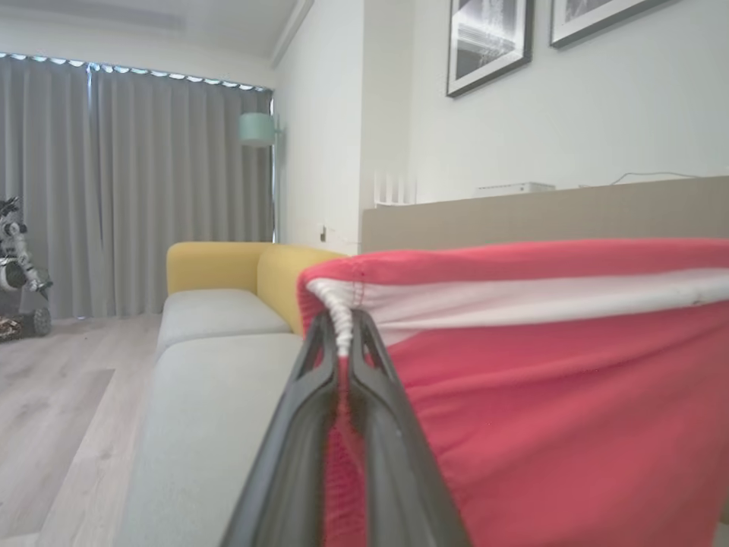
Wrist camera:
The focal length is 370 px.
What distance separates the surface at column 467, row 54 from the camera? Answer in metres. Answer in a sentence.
The surface at column 467, row 54 appears at a camera distance of 1.56 m.

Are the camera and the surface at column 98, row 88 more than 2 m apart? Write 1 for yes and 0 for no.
1

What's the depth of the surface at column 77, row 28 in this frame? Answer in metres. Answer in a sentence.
The distance from the camera to the surface at column 77, row 28 is 2.80 m.

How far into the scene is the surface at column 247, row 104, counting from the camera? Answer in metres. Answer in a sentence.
The camera is separated from the surface at column 247, row 104 by 3.52 m.

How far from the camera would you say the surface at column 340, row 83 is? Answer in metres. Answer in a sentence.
The picture puts the surface at column 340, row 83 at a depth of 2.09 m.

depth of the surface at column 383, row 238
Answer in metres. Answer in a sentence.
The depth of the surface at column 383, row 238 is 1.68 m.

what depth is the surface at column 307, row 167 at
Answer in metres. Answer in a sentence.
The camera is separated from the surface at column 307, row 167 by 2.64 m.

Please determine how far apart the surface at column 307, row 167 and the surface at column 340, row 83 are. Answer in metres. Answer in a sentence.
The actual distance between the surface at column 307, row 167 and the surface at column 340, row 83 is close to 0.68 m.

